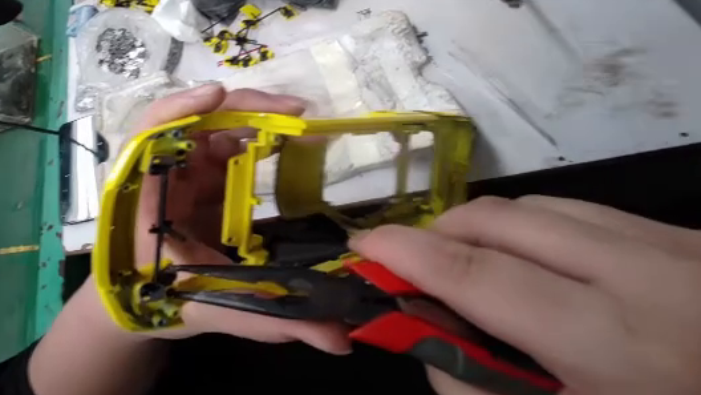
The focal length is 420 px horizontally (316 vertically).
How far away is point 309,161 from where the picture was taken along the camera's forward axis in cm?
24.7

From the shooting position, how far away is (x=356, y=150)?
0.361 m

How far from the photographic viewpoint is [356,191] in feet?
1.208

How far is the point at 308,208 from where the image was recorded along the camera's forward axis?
0.854 ft

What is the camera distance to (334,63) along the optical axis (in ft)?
1.218

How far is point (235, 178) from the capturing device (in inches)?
6.90

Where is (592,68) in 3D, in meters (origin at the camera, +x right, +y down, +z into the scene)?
(0.181, -0.130, 0.344)

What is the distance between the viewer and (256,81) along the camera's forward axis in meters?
0.391

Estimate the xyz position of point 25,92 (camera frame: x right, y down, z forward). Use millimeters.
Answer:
(-458, -178, 490)

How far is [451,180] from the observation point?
1.037ft

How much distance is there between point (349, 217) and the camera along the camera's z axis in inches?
10.75

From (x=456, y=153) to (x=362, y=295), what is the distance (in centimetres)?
17.5

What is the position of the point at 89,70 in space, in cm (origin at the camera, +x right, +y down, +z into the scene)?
(-31.4, -19.1, 42.9)
